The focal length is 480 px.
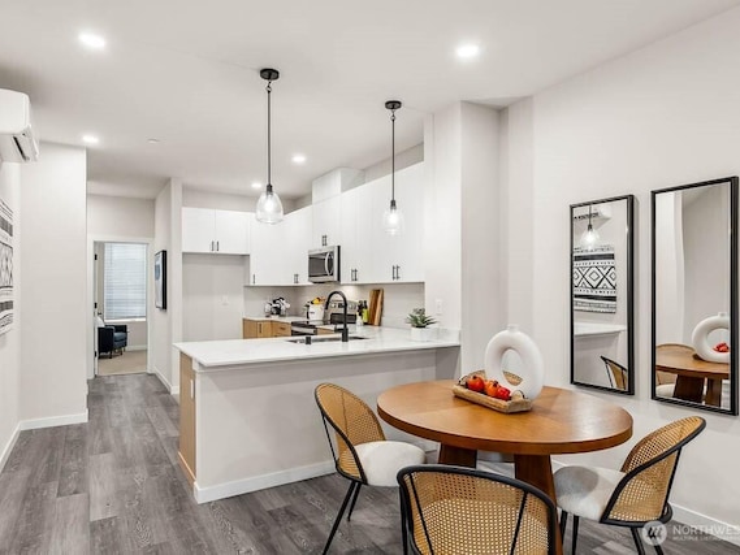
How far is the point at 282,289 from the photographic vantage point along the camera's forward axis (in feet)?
24.3

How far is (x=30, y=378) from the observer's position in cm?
436

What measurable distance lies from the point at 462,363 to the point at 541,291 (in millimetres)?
775

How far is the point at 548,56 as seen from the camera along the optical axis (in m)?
2.98

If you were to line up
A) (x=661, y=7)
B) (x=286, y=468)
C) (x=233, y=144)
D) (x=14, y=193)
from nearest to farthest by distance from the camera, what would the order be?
(x=661, y=7), (x=286, y=468), (x=14, y=193), (x=233, y=144)

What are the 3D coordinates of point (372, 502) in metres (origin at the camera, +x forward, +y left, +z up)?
(2.91, -0.01, -1.36)

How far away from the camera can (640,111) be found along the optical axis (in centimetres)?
289

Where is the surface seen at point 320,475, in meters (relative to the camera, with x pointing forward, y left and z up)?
(3.28, 0.34, -1.35)

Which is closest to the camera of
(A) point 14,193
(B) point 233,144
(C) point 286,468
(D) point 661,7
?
(D) point 661,7

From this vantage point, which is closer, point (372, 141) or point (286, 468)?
point (286, 468)

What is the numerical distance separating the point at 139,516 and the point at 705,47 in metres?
4.00

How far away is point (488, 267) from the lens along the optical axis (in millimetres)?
3760

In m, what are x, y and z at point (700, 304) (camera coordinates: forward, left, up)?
(2.61, -1.74, -0.14)

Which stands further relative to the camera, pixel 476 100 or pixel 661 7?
pixel 476 100

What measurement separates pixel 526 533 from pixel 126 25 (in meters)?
2.99

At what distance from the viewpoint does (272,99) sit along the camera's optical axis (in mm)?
3592

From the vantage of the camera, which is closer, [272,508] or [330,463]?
[272,508]

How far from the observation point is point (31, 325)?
437cm

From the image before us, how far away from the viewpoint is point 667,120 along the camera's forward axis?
2766mm

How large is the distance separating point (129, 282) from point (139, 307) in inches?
22.0

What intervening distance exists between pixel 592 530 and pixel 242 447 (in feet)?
6.75

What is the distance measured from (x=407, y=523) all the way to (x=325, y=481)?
5.45 ft

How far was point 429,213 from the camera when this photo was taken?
3.96 meters
